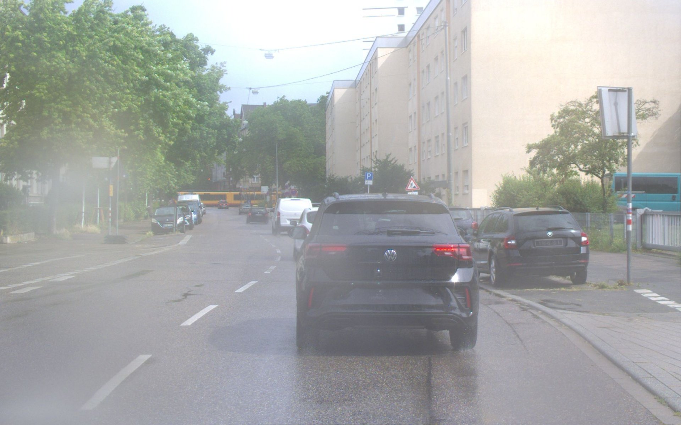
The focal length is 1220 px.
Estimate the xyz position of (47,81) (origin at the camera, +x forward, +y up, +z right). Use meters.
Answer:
(51.65, 5.34, -12.35)

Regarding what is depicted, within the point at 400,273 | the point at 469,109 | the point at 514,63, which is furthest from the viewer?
the point at 469,109

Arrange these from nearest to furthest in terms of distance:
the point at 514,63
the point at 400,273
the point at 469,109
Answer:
the point at 400,273
the point at 514,63
the point at 469,109

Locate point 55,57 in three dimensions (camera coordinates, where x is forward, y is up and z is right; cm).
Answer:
(4802, 591, -1117)

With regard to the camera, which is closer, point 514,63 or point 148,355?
point 148,355

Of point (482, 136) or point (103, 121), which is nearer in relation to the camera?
point (103, 121)

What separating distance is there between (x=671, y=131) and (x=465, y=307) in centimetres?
6080

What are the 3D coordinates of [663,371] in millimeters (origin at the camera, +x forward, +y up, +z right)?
(9973, -1331, 2666)

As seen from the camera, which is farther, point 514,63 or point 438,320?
point 514,63

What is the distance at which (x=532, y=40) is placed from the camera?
68695mm

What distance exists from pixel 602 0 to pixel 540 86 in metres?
6.01

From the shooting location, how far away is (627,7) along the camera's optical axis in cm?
6883

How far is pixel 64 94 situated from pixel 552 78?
30914mm

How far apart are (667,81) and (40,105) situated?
36.0 metres

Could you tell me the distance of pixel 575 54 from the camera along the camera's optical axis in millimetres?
68772

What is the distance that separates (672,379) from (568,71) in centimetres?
6081

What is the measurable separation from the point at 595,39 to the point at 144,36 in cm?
2927

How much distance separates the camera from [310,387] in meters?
10.4

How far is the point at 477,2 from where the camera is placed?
69723 millimetres

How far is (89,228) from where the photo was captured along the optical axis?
6021 cm

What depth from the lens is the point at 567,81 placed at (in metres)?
68.7

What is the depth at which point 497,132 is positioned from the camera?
225 feet

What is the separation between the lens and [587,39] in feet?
226
